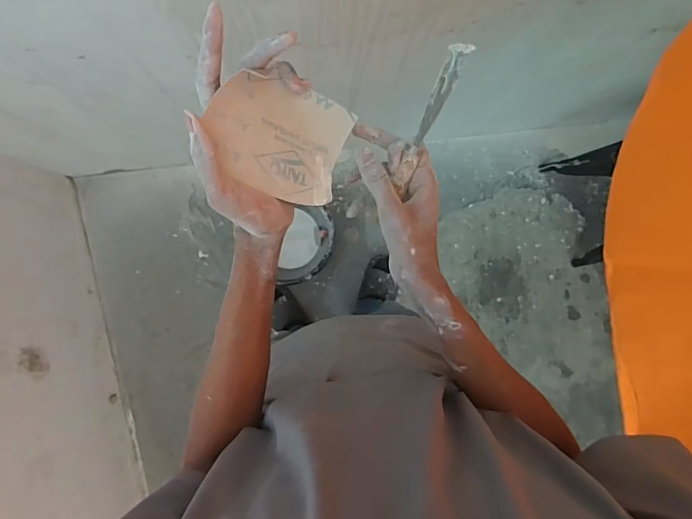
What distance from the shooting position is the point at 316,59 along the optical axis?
80.8 centimetres

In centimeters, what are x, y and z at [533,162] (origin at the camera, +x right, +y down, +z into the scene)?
(64.1, -32.9, 151.0)

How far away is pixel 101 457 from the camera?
51.45 inches

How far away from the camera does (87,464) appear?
1230 millimetres

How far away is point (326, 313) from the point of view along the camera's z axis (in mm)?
1508

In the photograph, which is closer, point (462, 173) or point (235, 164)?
point (235, 164)

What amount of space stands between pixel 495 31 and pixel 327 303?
3.174 ft

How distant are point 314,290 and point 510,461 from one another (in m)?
1.21

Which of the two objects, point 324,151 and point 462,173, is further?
point 462,173

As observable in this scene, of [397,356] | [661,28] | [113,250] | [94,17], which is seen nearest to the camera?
[397,356]

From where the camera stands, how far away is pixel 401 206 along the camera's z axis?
398 millimetres

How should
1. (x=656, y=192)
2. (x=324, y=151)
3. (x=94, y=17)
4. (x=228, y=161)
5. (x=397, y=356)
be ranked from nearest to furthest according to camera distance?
(x=228, y=161)
(x=324, y=151)
(x=397, y=356)
(x=656, y=192)
(x=94, y=17)

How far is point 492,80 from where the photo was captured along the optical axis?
3.421 ft

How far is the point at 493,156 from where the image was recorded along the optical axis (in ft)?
4.98

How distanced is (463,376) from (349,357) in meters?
0.13

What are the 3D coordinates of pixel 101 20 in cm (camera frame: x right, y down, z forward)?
(-34.7, -34.0, 62.8)

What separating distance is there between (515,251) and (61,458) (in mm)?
1477

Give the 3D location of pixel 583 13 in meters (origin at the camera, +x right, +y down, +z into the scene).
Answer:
(0.421, -0.436, 0.786)

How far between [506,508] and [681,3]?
3.109ft

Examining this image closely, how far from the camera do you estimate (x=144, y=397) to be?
148.6 centimetres

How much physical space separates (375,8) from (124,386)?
1374 mm

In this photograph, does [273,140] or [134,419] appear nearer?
[273,140]

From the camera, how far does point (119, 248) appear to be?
1.47 meters
